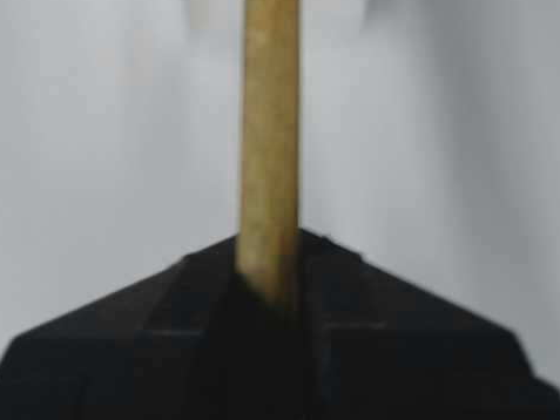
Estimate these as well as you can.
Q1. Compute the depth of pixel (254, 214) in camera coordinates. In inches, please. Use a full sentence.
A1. Along the camera's viewing axis, pixel (254, 214) is 5.1 in out.

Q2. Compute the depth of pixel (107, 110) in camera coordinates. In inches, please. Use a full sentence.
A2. Along the camera's viewing axis, pixel (107, 110) is 9.4 in out.

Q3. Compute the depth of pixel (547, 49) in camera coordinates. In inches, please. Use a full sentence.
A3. Along the camera's viewing axis, pixel (547, 49) is 9.8 in out.

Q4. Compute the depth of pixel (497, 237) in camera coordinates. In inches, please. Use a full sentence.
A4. Along the camera's viewing axis, pixel (497, 237) is 9.2 in out.

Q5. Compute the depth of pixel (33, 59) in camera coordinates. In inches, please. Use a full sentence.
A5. Along the camera's viewing axis, pixel (33, 59) is 9.5 in out.

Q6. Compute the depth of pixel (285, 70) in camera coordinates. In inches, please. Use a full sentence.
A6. Along the camera's viewing axis, pixel (285, 70) is 5.3 in out.

